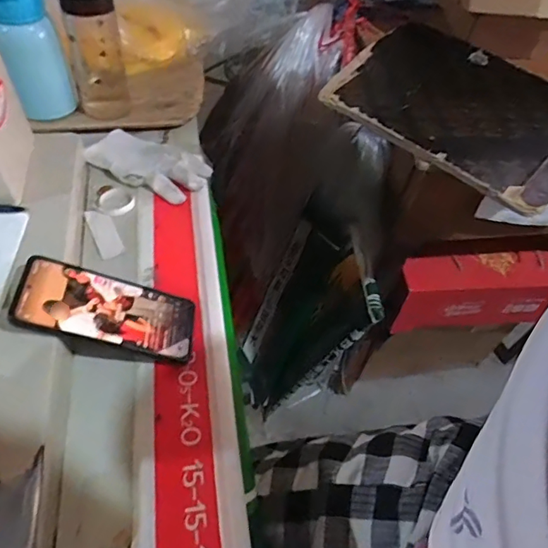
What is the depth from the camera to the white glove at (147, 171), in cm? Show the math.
Edges: (97, 142), (204, 187)
Physical span across the line of sight ≈ 15.5 cm
Span in pixels = √((204 - 97)² + (187 - 142)²) = 116 px
Focal length ≈ 500 px
Distance from the camera = focal length · physical span / span in pixels = 500 · 15.5 / 116 = 66.8 cm
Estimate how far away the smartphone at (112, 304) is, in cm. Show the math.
Edges: (15, 288), (192, 339)
Physical span across the line of sight ≈ 17.9 cm
Span in pixels = √((192 - 15)² + (339 - 288)²) = 184 px
Distance from the camera = focal length · physical span / span in pixels = 500 · 17.9 / 184 = 48.6 cm
